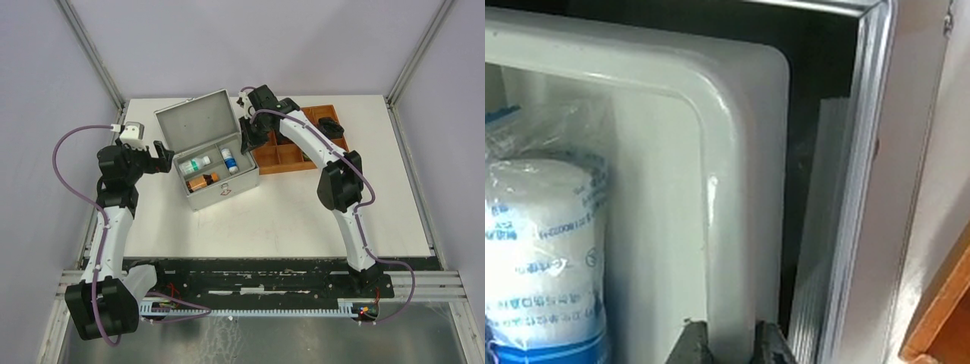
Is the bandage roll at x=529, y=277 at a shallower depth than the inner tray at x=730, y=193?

No.

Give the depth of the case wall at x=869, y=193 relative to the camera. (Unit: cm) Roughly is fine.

Approximately 14 centimeters.

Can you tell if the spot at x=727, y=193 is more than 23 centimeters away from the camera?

No.

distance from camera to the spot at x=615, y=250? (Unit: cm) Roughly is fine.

Depth: 18 centimeters.

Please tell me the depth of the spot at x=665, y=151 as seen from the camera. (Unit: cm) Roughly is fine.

It's about 16 centimeters away.

